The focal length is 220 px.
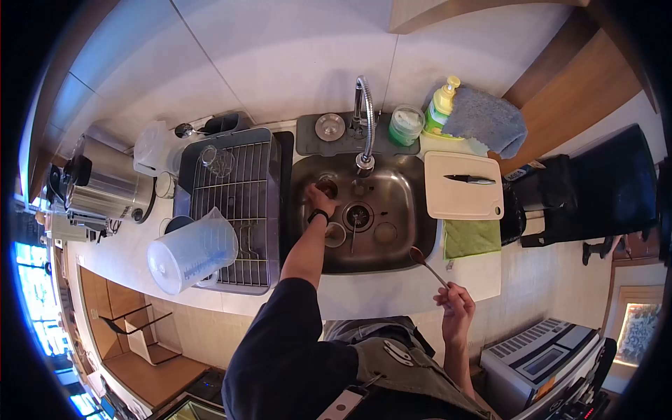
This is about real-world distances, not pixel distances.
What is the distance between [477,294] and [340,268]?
546 millimetres

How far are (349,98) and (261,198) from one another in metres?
0.369

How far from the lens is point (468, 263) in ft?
1.801

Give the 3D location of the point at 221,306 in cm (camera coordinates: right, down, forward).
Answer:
(-39.0, 30.0, 55.1)

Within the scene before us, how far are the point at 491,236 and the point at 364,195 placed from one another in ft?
1.594

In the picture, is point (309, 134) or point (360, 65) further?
point (309, 134)

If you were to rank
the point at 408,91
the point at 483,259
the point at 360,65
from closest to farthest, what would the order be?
the point at 360,65 → the point at 408,91 → the point at 483,259

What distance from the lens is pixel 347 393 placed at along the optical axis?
0.542ft

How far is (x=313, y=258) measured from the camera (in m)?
0.467

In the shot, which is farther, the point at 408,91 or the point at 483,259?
the point at 483,259

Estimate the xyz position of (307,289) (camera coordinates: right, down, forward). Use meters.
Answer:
(-0.067, 0.139, 0.364)

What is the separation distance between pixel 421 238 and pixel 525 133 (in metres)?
0.510

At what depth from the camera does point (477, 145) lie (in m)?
0.614

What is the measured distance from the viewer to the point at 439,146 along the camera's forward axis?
1.983 feet

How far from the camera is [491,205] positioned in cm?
56.8

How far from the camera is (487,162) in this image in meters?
0.581

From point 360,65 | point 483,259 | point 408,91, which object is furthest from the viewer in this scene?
point 483,259

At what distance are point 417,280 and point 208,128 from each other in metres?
0.748

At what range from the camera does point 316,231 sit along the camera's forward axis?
1.776 ft

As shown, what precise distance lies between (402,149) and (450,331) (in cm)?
49.9

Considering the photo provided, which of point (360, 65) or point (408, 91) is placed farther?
point (408, 91)

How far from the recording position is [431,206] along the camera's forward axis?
56.8 cm

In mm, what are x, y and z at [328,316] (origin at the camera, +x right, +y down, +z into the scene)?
(-44, 286, 539)
